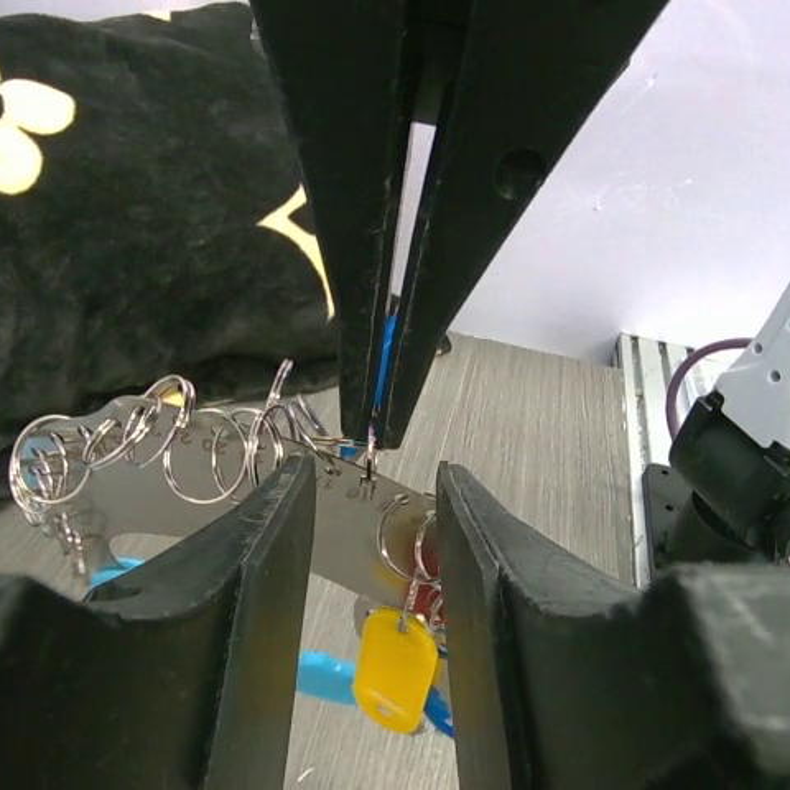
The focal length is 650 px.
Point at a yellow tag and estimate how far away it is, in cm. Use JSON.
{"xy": [399, 662], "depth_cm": 16.1}
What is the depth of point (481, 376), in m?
0.623
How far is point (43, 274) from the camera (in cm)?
40.5
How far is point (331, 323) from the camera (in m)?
0.567
